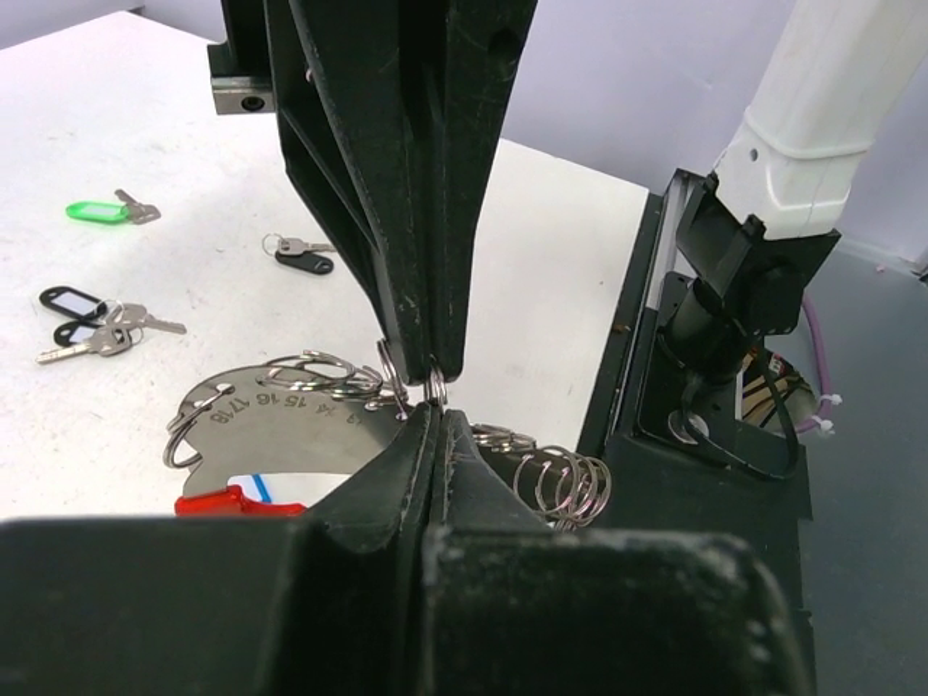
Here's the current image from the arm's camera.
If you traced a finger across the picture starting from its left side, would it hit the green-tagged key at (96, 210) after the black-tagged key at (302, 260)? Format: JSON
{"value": "no"}
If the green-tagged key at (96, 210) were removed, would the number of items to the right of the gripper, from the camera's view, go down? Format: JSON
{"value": "no"}
